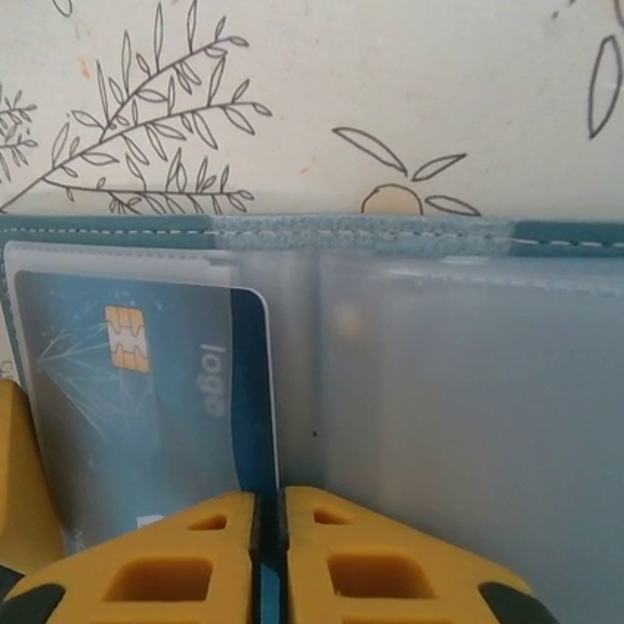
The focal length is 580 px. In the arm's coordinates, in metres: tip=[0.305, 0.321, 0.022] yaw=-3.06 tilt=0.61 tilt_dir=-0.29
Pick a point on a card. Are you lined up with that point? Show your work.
Card: at (161, 397)
Where the gripper would land if it went straight down: (290, 499)
Error right in the image: about -0.022 m
Error up in the image: about 0.017 m
Image right, in the arm's axes = (cos(yaw), sin(yaw)) = (cos(-3.06), sin(-3.06)) = (-0.997, -0.082)
Image up, in the arm's axes = (-sin(yaw), cos(yaw)) = (0.082, -0.997)
Move = error right * image right + error up * image up = -0.022 * (-0.997, -0.082) + 0.017 * (0.082, -0.997) = (0.023, -0.015) m
New position = tip + move = (0.305, 0.321) + (0.023, -0.015) = (0.328, 0.306) m
Distance to move = sqrt(0.023^2 + (-0.015)^2) = 0.027 m
Lined up (within 0.02 m)? 0.027 >= 0.02, so no
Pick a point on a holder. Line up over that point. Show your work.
Holder: at (502, 426)
Where the gripper would land if it went straight down: (290, 499)
Error right in the image: about 0.032 m
Error up in the image: about 0.022 m
Image right, in the arm's axes = (cos(yaw), sin(yaw)) = (cos(-3.06), sin(-3.06)) = (-0.997, -0.082)
Image up, in the arm's axes = (-sin(yaw), cos(yaw)) = (0.082, -0.997)
Move = error right * image right + error up * image up = 0.032 * (-0.997, -0.082) + 0.022 * (0.082, -0.997) = (-0.030, -0.025) m
New position = tip + move = (0.305, 0.321) + (-0.030, -0.025) = (0.275, 0.296) m
Distance to move = sqrt((-0.030)^2 + (-0.025)^2) = 0.039 m
Lined up before moving (within 0.02 m)? 0.039 >= 0.02, so no
